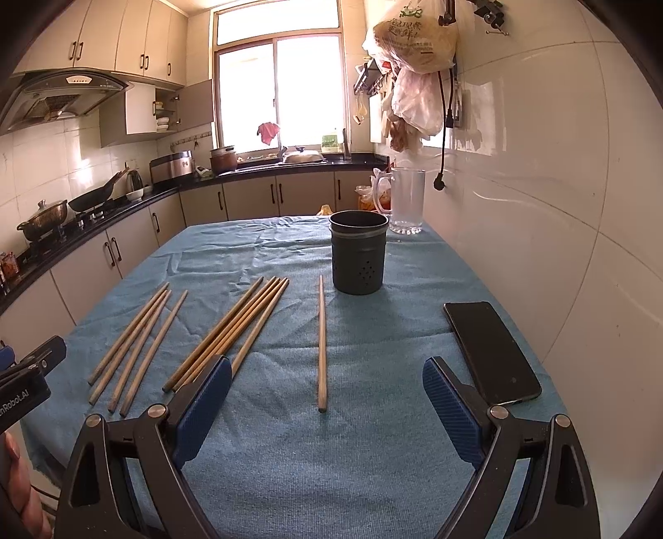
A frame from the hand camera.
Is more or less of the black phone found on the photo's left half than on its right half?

Less

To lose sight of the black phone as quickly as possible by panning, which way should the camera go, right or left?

Left

